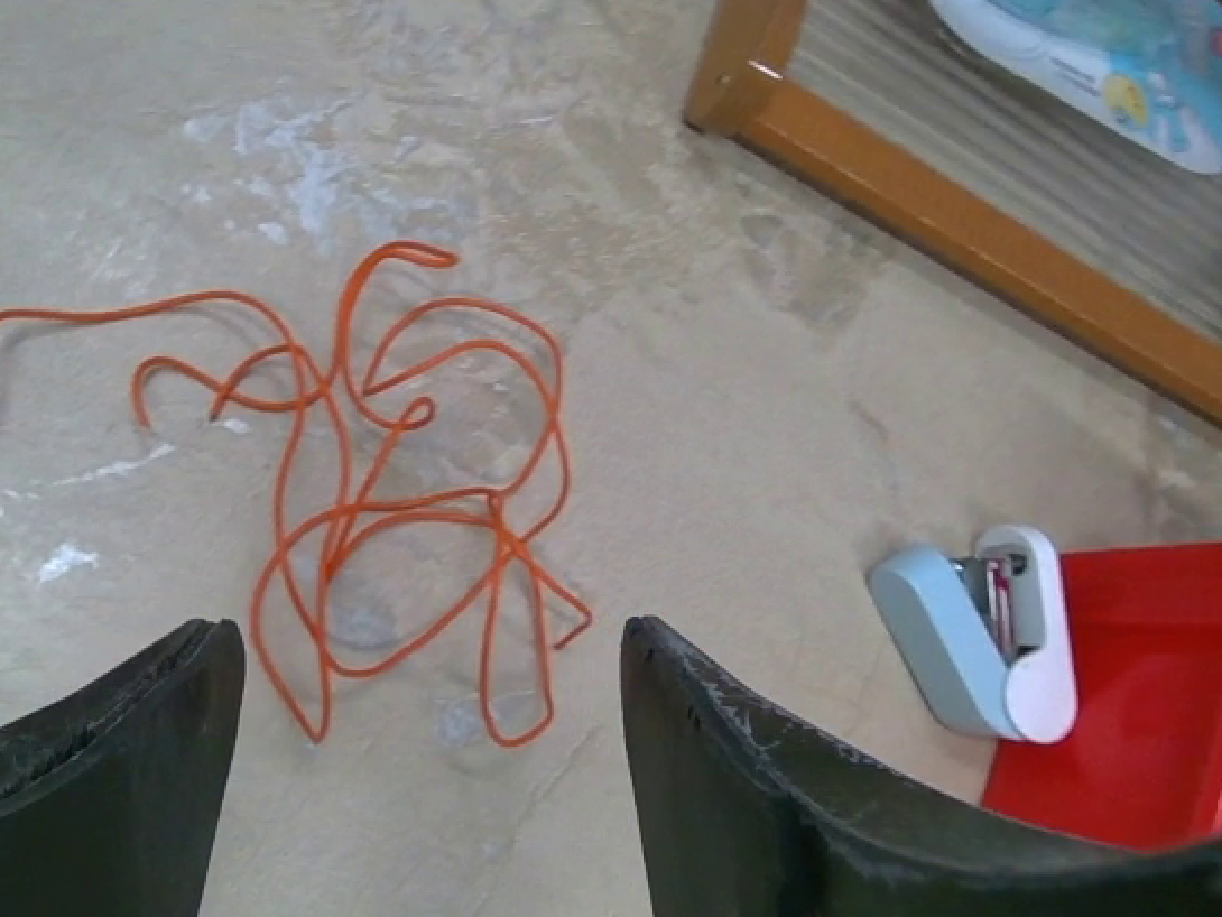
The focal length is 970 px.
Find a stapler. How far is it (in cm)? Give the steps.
Location: (969, 608)
Endpoints: (960, 558), (1004, 739)
Size in pixels = sqrt((1004 - 960)^2 + (739 - 558)^2) = 186 px
Real size ≈ 5.6 cm
Distance from the camera = focal length * real size / size in pixels = 970 * 5.6 / 186 = 29.2 cm
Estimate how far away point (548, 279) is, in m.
0.28
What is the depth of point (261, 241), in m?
0.25
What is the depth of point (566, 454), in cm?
27.4
